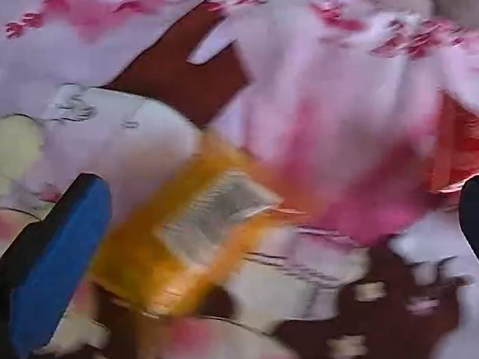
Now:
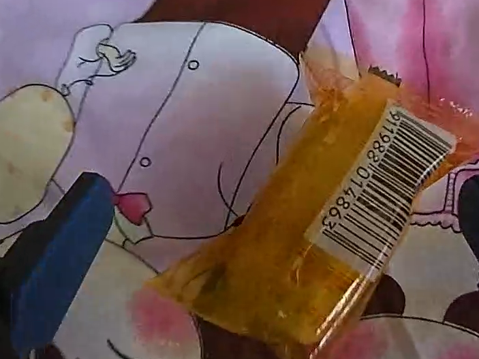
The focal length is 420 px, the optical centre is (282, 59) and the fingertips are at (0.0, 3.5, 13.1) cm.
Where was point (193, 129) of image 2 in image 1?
[121, 167]
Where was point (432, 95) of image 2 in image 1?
[287, 174]
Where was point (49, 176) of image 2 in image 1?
[20, 178]
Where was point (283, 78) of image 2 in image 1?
[187, 145]
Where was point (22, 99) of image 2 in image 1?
[11, 123]
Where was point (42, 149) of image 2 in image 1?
[18, 159]
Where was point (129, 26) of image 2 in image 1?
[95, 89]
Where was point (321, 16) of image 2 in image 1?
[224, 107]
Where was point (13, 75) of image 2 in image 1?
[7, 104]
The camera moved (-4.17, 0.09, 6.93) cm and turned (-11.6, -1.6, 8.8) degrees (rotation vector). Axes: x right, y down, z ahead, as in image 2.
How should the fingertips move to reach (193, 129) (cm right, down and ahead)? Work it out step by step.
Match in image 1: (121, 167)
Lens distortion: too large to triangulate
Estimated depth ~ 15.0 cm
Right of the camera = (x - centre x) * depth / focal length = (193 - 282) * 15.0 / 420 = -3.2 cm
Down from the camera = (y - centre y) * depth / focal length = (129 - 59) * 15.0 / 420 = 2.5 cm
From the fingertips = (right, down, depth) - fingertips = (-3.2, 2.5, 15.0) - (0.0, 3.5, 13.1) = (-3.2, -1.0, 1.9) cm
Between the fingers? no
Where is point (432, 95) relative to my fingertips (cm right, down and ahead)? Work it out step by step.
Match in image 1: (287, 174)
Lens distortion: small
With the camera's turn undone = (287, 174) rotated by (11.6, 1.6, -8.8) degrees = (309, 84)
Disparity in x = 309 - 432 = -123 px
Pixels from centre = 309 - 282 = 27 px
Depth = (focal length * move right - pixels from centre * move ahead) / disparity = (420 * (-4.17) - 27 * 6.93) / (-123) = (-1751.4 - 187.11) / (-123) = -1938.51 / (-123) = 15.8 cm
Right of the camera ~ 5.9 cm
Down from the camera ~ 1.4 cm
From the fingertips = (right, down, depth) - fingertips = (5.9, 1.4, 15.8) - (0.0, 3.5, 13.1) = (5.9, -2.1, 2.7) cm
Between the fingers? no
